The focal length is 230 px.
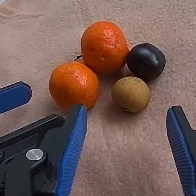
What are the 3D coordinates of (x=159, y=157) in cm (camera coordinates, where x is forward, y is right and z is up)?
(13.8, 3.7, -3.8)

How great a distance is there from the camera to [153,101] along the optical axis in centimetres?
15.8

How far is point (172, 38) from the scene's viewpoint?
173mm

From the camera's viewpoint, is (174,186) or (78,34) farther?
(78,34)

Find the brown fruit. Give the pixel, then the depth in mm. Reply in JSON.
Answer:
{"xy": [129, 95], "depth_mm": 147}

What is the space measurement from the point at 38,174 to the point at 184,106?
0.346 feet

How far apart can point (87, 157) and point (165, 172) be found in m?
0.052

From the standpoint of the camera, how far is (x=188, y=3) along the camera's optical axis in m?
0.181

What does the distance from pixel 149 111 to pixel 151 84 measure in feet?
0.069

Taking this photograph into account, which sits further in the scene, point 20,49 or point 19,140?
point 20,49

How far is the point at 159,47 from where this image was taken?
17.5cm

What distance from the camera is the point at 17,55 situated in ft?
0.761

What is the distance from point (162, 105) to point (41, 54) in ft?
0.423

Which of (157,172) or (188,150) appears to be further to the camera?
(157,172)

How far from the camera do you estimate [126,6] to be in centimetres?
20.8

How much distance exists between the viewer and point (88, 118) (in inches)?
6.67

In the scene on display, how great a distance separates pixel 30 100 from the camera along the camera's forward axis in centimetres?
19.7

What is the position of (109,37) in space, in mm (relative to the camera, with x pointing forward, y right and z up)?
(157, 8, 42)
